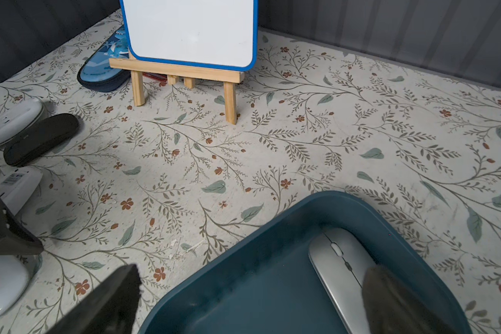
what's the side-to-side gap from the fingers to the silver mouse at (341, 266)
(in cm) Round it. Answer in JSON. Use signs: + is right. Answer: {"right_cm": 9}
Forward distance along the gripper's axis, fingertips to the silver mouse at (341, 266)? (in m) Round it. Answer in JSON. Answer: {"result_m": 0.11}
